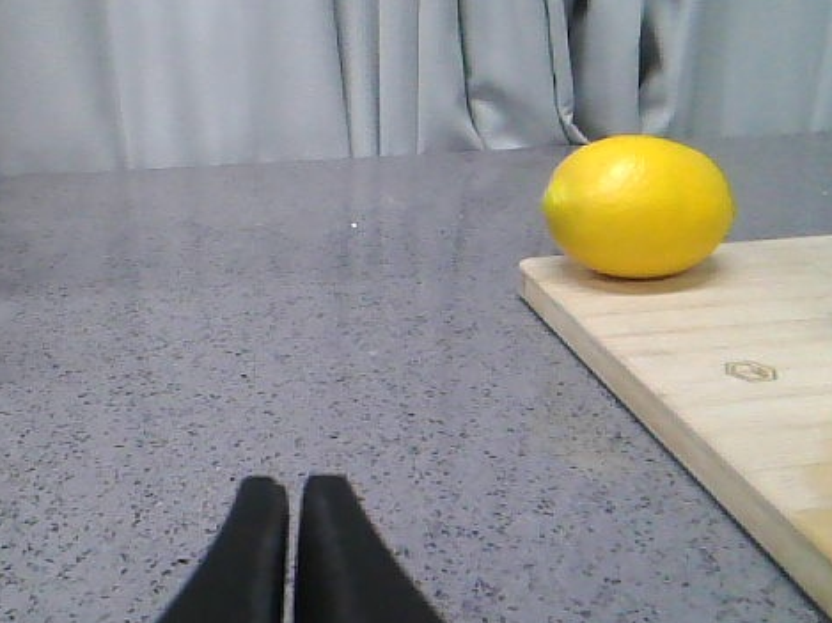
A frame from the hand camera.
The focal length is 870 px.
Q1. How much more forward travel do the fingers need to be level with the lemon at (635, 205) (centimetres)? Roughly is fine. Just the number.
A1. 26

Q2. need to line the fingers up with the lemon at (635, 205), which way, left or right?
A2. right

